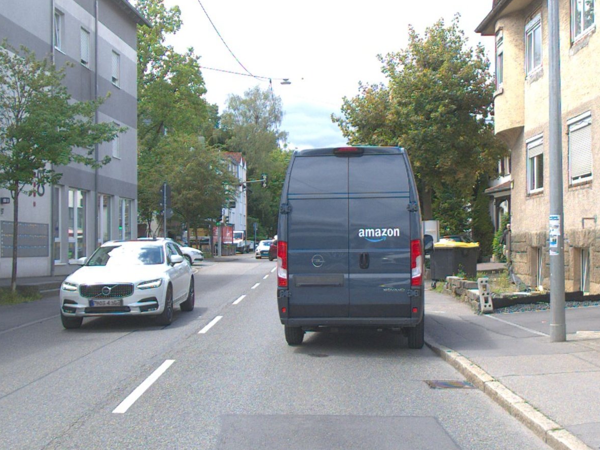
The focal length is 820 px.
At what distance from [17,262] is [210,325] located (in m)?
12.5

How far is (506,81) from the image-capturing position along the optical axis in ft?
79.7

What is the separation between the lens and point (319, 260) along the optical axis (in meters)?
11.0

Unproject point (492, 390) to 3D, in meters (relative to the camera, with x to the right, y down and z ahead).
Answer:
(1.96, 1.61, 8.26)

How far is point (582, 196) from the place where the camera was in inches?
752

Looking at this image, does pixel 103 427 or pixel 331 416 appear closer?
pixel 103 427

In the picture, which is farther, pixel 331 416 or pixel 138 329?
pixel 138 329

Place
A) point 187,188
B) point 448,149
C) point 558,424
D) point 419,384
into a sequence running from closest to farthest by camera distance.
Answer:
point 558,424
point 419,384
point 448,149
point 187,188

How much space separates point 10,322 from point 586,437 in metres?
12.9

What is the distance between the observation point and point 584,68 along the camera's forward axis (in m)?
18.9

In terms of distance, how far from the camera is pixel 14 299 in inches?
792

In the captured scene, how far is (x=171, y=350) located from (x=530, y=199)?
1456cm

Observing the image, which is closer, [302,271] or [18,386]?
[18,386]

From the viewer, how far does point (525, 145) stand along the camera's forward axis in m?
23.6

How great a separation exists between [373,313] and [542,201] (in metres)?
12.7

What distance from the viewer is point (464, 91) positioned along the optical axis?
28902 mm

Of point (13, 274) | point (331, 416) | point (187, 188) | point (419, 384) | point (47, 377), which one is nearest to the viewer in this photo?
point (331, 416)

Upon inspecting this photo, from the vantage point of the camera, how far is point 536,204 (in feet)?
74.6

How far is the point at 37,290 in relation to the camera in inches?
842

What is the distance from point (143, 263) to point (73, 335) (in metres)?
3.97

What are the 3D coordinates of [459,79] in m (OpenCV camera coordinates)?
(5.61, -4.87, 28.84)

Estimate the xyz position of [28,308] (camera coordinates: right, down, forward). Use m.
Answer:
(-6.39, 1.87, 19.46)

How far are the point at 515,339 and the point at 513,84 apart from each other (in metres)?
13.9
